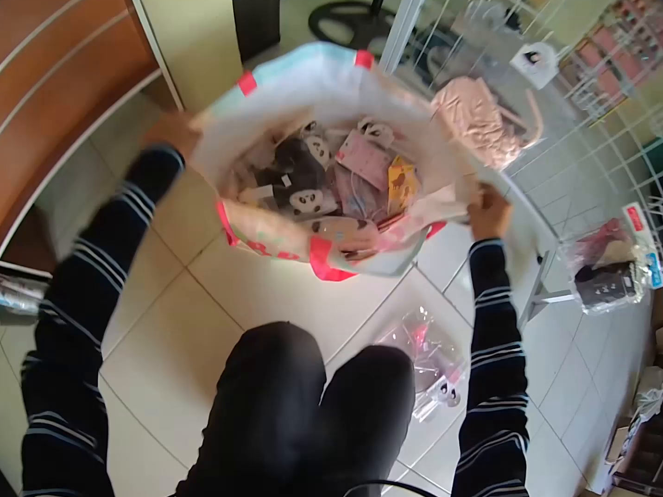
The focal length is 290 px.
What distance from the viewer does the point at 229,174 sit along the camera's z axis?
1.715 ft

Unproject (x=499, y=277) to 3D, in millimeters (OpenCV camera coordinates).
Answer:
(216, 35, 317)

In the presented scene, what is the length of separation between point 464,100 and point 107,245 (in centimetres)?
55.6

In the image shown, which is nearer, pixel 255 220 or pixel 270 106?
pixel 255 220

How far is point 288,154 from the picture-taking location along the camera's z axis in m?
0.543

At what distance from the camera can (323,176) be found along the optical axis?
0.554 metres

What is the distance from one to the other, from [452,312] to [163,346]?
720 mm

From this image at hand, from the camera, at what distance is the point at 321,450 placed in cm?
31.5

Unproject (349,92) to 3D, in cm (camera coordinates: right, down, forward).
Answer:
(3.7, -28.7, 46.8)

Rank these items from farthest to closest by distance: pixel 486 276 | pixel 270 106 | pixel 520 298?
pixel 520 298
pixel 270 106
pixel 486 276

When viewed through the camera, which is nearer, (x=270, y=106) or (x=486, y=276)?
(x=486, y=276)

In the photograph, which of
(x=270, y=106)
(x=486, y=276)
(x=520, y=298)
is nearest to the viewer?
(x=486, y=276)

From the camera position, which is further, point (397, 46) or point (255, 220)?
point (397, 46)

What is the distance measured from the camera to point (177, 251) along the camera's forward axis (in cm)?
59.4

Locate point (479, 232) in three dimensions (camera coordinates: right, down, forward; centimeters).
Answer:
(19.4, -2.2, 33.7)

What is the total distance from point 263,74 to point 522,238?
0.898m

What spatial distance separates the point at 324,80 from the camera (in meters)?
0.441

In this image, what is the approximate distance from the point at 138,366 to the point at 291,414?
0.455m

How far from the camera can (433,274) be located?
2.325ft

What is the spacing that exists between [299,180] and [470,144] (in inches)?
13.26

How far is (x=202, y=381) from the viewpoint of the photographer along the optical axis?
53.8 cm

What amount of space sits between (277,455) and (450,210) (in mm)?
444

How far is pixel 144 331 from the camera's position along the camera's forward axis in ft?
1.797
